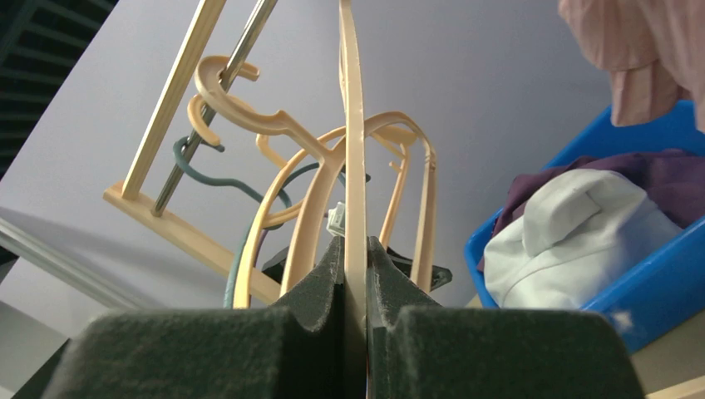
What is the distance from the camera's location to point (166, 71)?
2.273ft

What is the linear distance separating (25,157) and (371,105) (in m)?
0.708

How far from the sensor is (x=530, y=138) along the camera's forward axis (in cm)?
76.1

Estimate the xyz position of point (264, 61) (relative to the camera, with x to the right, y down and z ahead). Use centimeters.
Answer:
(-18.3, -28.0, 69.5)

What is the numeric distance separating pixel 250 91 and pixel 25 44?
2314mm

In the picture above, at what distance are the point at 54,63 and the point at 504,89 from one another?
286.9cm

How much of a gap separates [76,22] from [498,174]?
9.334 feet

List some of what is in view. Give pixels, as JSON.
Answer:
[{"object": "bare wooden hanger", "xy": [354, 120]}]

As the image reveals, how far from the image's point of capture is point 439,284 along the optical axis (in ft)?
1.433

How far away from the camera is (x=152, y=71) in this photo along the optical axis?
690 millimetres

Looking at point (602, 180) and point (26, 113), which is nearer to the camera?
point (602, 180)

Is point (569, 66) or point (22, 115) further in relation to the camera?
point (22, 115)

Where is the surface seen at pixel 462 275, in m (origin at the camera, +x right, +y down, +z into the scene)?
(0.240, 0.163, 0.839)

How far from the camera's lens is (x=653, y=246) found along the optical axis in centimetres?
40.8

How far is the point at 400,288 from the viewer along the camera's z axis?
0.292ft

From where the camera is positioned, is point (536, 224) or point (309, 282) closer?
point (309, 282)

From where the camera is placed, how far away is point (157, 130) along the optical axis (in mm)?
303

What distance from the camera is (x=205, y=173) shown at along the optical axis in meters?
0.741
